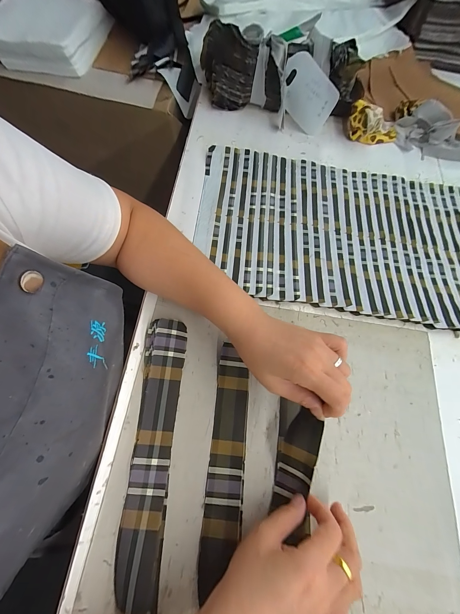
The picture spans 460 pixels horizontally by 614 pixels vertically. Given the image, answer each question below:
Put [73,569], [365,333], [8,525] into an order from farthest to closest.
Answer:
[365,333] → [73,569] → [8,525]

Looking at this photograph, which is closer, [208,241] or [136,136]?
[208,241]

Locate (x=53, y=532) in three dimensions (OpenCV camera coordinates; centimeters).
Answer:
(-21.5, 27.6, 31.2)

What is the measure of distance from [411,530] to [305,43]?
2.221 ft

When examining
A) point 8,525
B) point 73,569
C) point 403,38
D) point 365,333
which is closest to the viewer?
point 8,525

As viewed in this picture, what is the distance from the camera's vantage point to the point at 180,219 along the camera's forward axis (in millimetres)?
380

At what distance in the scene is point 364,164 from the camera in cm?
45.3

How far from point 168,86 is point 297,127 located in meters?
0.266

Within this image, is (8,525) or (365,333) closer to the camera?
(8,525)

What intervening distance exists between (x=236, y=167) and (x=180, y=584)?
51.4 cm

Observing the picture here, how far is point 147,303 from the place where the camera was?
0.320m

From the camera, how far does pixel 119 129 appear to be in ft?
1.749

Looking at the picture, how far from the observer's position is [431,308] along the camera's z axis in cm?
34.5

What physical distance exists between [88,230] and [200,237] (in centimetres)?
16.7

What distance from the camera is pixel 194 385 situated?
11.69 inches

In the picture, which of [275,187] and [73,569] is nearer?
[73,569]

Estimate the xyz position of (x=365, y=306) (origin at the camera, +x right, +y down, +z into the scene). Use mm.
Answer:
(180, -1, 339)

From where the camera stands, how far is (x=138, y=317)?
314 mm

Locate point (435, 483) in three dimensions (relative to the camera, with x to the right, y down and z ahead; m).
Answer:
(0.223, 0.191, 0.278)

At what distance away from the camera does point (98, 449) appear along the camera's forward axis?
25.8cm

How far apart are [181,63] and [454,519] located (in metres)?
0.808

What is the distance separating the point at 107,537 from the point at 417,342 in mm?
409

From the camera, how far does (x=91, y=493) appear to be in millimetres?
248
